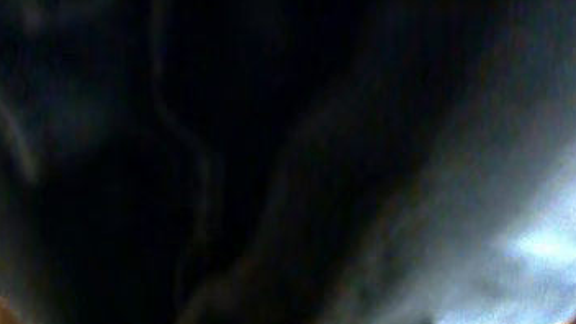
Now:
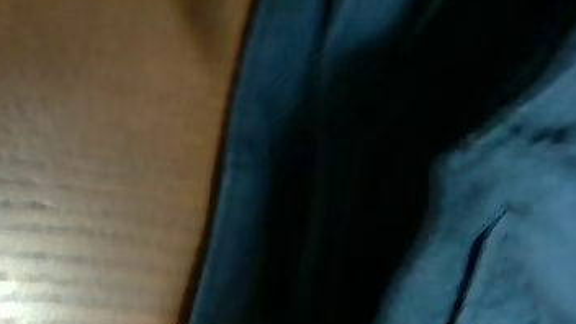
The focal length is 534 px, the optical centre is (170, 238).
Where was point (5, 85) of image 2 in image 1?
out of view
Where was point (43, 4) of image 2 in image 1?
out of view
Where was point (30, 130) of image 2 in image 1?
out of view
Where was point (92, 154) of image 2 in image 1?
out of view
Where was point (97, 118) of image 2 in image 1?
out of view
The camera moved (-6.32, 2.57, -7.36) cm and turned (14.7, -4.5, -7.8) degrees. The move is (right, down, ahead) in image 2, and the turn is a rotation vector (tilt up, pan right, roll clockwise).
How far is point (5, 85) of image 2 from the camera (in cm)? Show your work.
In image 1: out of view, so can't triangulate
Depth by eye ≈ 11.3 cm
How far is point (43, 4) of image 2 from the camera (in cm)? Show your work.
In image 1: out of view, so can't triangulate
Depth by eye ≈ 10.8 cm
